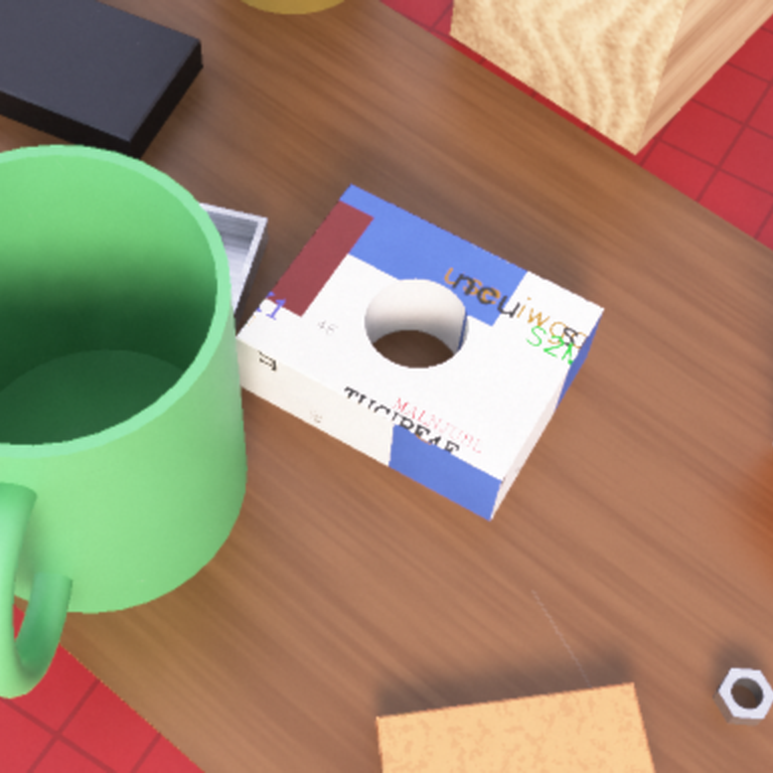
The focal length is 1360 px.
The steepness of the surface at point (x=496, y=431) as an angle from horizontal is 0°.
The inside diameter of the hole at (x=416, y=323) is 1.2 inches.
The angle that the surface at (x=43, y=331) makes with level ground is 90°.
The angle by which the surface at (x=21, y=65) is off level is 0°.
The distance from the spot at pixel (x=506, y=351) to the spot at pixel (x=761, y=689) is 4.4 inches.
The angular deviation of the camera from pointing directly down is 29°.
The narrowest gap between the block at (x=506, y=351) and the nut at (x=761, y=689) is 2.9 inches.
